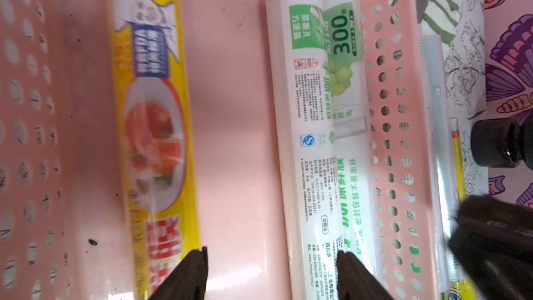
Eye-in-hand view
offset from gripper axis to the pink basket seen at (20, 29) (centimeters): left 11.3, up 8.5
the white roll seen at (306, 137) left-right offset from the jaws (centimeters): right 2.5
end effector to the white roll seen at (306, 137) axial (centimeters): 8.7
